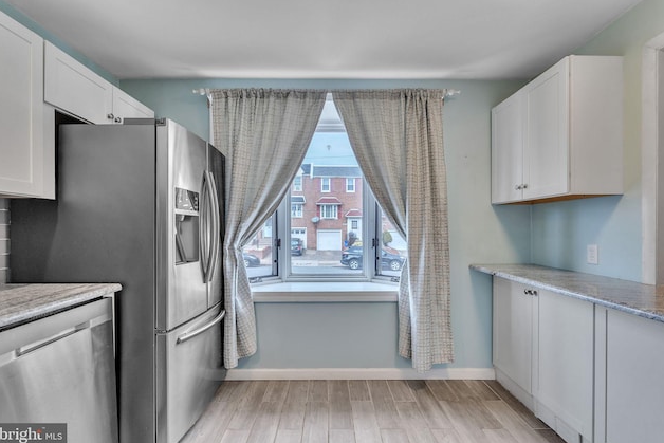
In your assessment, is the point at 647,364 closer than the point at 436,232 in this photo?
Yes

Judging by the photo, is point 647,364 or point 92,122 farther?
point 92,122

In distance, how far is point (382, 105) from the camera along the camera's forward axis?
2.61m

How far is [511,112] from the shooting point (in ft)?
8.09

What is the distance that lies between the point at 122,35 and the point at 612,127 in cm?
301

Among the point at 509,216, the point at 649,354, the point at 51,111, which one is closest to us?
the point at 649,354

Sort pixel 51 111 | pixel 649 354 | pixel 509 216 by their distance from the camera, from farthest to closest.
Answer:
pixel 509 216 → pixel 51 111 → pixel 649 354

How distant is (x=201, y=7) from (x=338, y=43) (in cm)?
84

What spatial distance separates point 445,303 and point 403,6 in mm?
2020

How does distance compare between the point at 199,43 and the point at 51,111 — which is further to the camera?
the point at 199,43

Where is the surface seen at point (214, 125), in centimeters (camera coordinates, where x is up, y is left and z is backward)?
(75, 92, -258)

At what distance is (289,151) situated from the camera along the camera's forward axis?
261cm

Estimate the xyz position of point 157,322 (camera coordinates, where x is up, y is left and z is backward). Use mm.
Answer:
(-534, 919, -1740)

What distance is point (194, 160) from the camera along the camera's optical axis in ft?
6.56

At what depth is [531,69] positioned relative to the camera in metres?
2.57

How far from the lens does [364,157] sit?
8.60 ft

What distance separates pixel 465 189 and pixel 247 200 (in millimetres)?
1772

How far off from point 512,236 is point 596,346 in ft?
4.18

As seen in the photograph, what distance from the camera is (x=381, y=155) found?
2.60 meters

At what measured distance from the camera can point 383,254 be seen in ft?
9.71

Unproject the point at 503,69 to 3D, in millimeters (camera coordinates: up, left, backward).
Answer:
(1176, -1327, -2559)

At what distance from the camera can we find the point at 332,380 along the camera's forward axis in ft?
8.74

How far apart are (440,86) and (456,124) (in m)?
0.34
